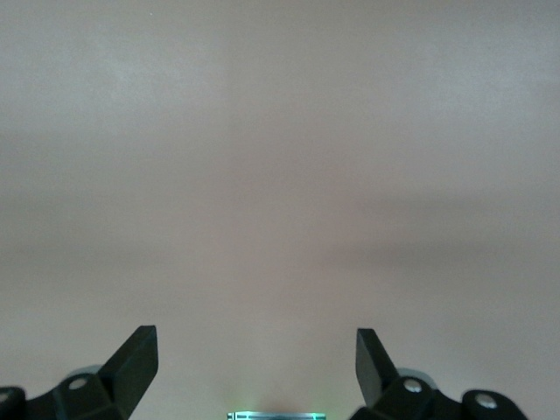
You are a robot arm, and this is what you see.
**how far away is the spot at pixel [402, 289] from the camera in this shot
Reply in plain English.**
The spot at pixel [402, 289] lies at roughly 60.1 centimetres from the camera.

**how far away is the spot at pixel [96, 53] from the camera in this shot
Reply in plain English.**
The spot at pixel [96, 53] lies at roughly 49.9 centimetres from the camera.

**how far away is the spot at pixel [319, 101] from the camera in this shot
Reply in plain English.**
The spot at pixel [319, 101] lies at roughly 51.8 centimetres from the camera.

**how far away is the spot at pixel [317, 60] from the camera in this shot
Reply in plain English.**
The spot at pixel [317, 60] lies at roughly 50.3 centimetres from the camera.

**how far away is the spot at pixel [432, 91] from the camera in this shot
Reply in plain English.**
The spot at pixel [432, 91] lies at roughly 51.4 centimetres from the camera.

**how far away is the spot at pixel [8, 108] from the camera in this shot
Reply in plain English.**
The spot at pixel [8, 108] lies at roughly 51.9 centimetres from the camera.

